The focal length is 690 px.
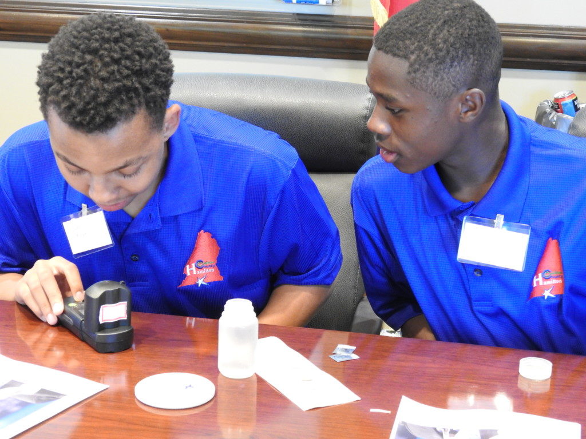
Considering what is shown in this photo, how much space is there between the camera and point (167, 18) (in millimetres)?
2516

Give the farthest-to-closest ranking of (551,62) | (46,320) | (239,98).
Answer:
(551,62) > (239,98) > (46,320)

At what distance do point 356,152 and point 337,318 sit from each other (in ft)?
1.27

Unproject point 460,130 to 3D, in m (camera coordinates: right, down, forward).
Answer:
(0.28, -0.15, 1.15)

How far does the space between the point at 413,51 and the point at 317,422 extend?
577mm

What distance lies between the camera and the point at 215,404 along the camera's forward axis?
2.89ft

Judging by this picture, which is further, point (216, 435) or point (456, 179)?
point (456, 179)

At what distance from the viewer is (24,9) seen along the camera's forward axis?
2539 millimetres

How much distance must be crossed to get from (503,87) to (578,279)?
145cm

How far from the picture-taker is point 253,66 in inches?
100

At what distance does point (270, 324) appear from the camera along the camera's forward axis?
3.73 ft

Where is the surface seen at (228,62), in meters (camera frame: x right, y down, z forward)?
(-0.24, -0.58, 2.56)

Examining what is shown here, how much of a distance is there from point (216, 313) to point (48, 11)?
5.56 ft

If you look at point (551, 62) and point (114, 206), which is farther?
point (551, 62)

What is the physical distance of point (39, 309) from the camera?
111 cm

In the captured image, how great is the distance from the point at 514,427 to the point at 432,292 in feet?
1.46

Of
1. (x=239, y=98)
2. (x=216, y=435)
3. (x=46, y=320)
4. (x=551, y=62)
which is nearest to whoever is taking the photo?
(x=216, y=435)

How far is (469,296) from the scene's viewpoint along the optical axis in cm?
122

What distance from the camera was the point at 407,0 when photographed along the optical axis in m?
2.26

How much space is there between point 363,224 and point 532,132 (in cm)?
35

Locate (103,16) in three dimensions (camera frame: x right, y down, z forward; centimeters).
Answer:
(-29, -31, 106)

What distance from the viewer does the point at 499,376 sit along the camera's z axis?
38.1 inches

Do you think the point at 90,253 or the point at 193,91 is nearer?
the point at 90,253
